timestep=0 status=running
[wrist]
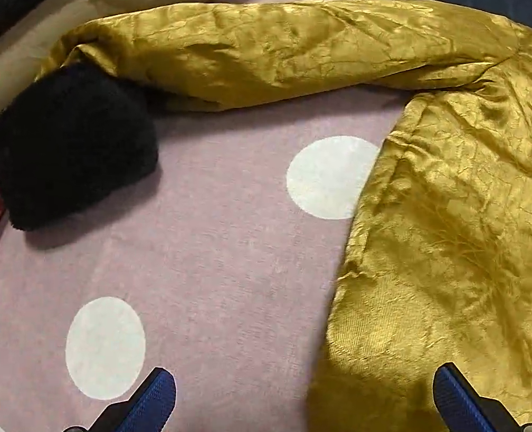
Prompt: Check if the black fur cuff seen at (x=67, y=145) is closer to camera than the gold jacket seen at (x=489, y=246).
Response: No

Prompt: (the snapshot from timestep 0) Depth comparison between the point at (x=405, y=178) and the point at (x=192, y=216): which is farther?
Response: The point at (x=192, y=216)

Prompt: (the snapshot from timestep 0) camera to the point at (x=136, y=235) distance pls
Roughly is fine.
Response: 0.22 m

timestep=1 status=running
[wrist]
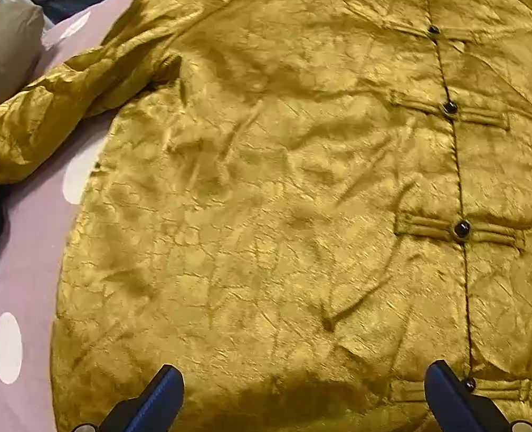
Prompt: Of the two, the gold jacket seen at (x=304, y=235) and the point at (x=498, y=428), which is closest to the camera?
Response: The point at (x=498, y=428)

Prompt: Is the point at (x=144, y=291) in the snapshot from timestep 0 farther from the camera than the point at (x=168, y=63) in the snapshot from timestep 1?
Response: No

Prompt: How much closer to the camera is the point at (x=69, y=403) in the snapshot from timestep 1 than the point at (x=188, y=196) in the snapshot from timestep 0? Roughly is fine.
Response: 0.08 m

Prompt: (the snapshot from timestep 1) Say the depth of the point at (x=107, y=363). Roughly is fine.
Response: 0.16 m

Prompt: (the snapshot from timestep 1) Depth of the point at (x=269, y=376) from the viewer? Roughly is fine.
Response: 0.16 m

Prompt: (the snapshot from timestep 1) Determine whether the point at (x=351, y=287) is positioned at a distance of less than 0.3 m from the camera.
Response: Yes

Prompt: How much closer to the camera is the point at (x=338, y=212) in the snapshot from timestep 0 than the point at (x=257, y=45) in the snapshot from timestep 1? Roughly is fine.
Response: 0.03 m

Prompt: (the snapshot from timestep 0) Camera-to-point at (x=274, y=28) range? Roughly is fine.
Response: 0.21 m

